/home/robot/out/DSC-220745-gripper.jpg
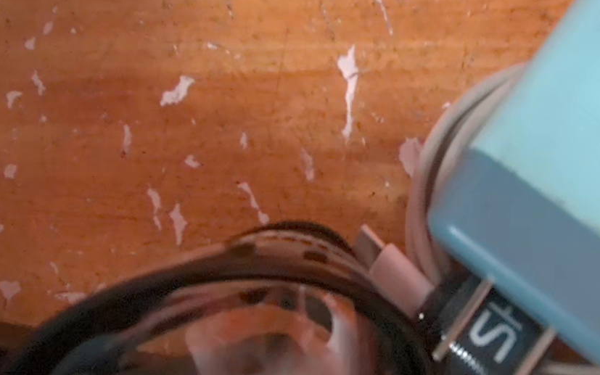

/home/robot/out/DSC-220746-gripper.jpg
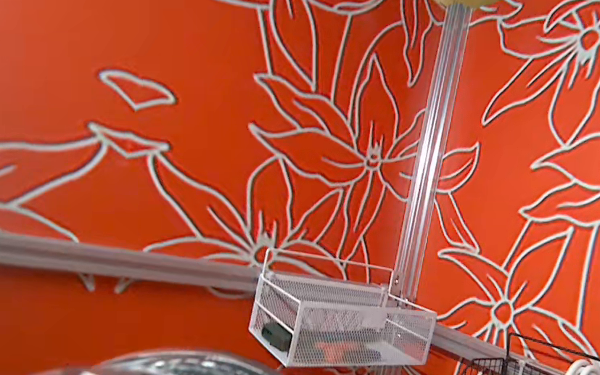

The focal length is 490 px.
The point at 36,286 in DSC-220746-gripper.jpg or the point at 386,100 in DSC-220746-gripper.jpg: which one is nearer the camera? The point at 36,286 in DSC-220746-gripper.jpg.
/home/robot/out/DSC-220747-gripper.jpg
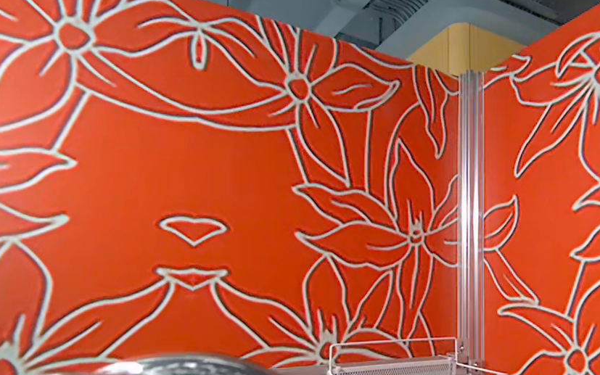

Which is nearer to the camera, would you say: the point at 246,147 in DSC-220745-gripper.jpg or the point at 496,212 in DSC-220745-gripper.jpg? The point at 496,212 in DSC-220745-gripper.jpg.
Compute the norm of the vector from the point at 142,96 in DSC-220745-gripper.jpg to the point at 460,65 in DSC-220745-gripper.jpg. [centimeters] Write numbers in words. Nine centimetres.
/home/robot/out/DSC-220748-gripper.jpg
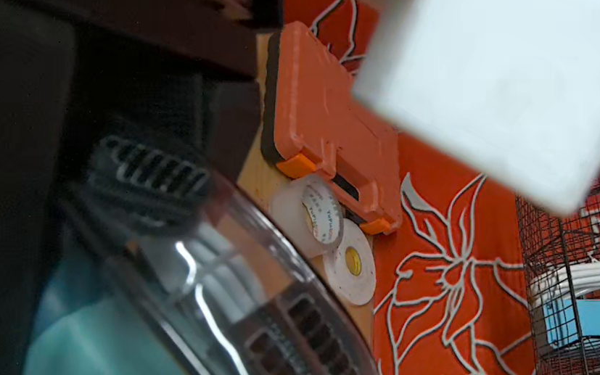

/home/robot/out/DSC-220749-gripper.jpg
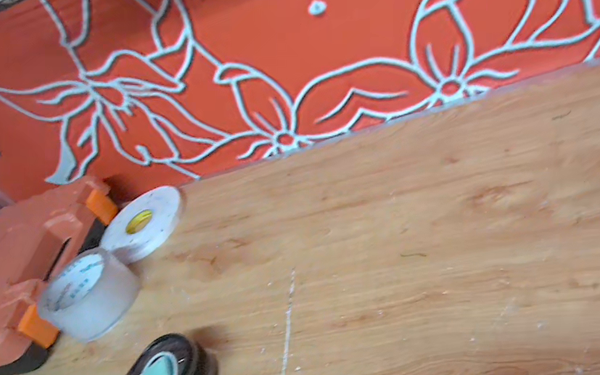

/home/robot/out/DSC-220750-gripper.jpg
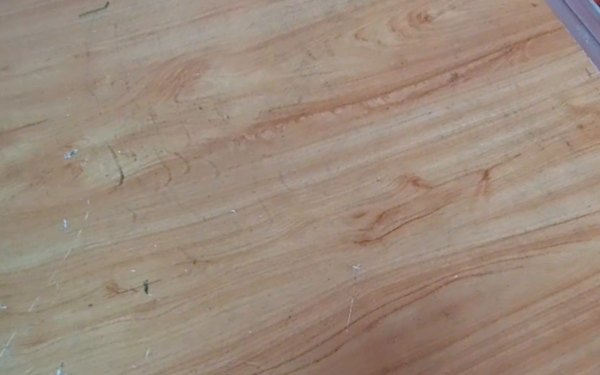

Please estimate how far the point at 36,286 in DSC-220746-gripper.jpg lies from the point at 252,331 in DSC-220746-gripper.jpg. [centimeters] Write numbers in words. Twenty-eight centimetres.
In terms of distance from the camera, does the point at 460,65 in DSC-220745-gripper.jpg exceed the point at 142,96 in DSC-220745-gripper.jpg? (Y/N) N.
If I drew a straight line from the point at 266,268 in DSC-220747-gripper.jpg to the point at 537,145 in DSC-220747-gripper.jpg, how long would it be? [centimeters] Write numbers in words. Forty-seven centimetres.
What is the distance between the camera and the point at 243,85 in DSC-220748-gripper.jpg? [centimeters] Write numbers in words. Twelve centimetres.
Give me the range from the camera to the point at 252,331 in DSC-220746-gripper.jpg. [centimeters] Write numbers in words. Seventy-six centimetres.
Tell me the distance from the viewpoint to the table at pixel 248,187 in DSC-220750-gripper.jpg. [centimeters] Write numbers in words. Twenty-eight centimetres.
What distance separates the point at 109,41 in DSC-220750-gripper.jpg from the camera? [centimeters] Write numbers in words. Thirty-six centimetres.
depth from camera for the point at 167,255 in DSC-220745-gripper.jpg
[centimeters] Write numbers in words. Fourteen centimetres.
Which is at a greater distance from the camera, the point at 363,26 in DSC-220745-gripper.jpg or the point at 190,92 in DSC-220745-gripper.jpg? The point at 190,92 in DSC-220745-gripper.jpg.
